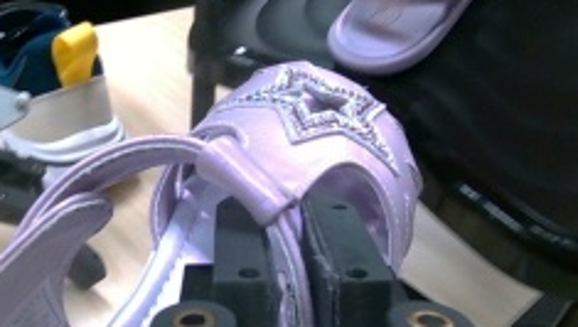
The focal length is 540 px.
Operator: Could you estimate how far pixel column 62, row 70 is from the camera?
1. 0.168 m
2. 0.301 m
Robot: 2
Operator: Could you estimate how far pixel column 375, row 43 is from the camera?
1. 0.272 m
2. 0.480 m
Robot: 1
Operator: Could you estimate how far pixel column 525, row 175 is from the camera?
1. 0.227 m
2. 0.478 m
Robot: 1
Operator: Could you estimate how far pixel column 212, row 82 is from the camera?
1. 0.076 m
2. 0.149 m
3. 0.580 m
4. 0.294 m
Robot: 4
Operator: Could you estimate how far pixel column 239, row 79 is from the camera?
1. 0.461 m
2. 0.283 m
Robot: 2
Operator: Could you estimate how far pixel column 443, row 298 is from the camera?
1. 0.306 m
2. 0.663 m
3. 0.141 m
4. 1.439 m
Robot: 1
